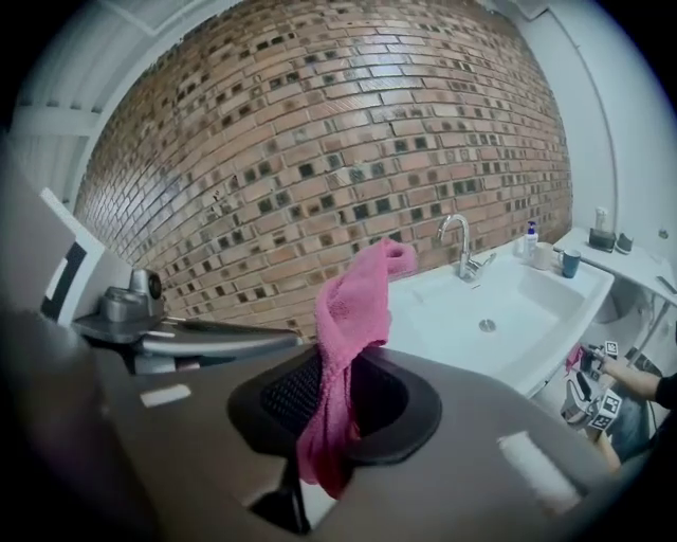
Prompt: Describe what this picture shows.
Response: A fisheye view shows a pink cloth held by a dark gripper in front of a brick wall, with a white sink and faucet to the right and a person's hands holding another device at the far right.

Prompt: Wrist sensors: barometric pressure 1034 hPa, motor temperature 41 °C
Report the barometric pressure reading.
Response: The barometric pressure is 1034 hPa.

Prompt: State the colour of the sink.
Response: The sink is white.

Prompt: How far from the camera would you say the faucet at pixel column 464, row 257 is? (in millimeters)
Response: Around 495 mm.

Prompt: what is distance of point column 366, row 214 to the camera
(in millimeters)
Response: It's about 508 mm away.

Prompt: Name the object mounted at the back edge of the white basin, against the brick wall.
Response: It is a chrome faucet.

